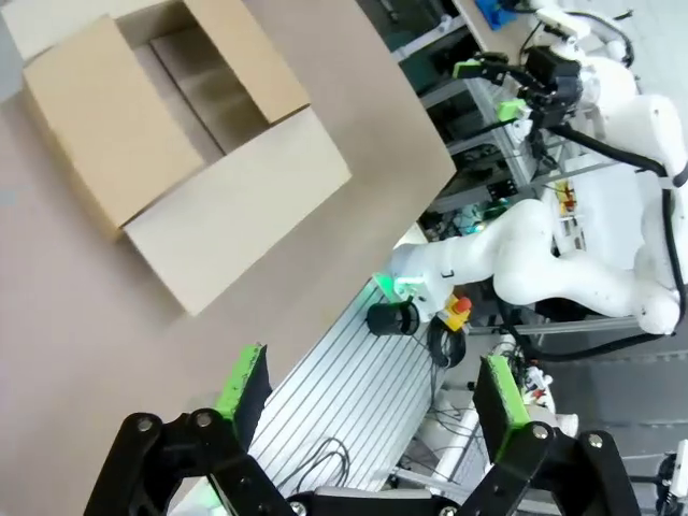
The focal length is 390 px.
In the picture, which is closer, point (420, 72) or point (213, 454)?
point (213, 454)

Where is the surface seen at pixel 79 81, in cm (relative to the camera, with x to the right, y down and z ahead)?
(-30.8, -21.2, 34.2)

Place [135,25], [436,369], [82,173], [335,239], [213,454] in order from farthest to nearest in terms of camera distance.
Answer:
[436,369]
[335,239]
[135,25]
[82,173]
[213,454]

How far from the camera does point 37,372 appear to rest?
0.370 m

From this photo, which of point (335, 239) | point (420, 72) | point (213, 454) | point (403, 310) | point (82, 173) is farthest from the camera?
point (420, 72)

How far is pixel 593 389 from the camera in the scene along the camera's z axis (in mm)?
2293

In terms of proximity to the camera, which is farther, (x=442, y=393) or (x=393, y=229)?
(x=442, y=393)

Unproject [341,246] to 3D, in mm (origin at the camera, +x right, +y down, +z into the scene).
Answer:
(-6, -32, 720)

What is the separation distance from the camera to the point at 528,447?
87mm

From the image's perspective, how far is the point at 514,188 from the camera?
5.808 feet

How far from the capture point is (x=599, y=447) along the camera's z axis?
0.083 meters

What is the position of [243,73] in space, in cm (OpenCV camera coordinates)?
(-13.6, -25.6, 47.0)

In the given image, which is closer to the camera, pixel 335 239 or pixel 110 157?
pixel 110 157

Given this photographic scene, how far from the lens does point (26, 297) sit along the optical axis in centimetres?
37.5

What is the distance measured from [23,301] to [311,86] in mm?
635

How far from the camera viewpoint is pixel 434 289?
0.940 m

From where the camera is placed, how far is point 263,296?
60.4cm

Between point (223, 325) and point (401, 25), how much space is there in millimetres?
2661

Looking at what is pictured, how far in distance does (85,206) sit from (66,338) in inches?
6.92

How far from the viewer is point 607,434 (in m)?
0.086

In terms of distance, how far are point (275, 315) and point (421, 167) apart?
0.526 meters

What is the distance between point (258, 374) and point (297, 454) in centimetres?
71.9

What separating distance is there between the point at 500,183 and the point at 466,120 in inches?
21.89
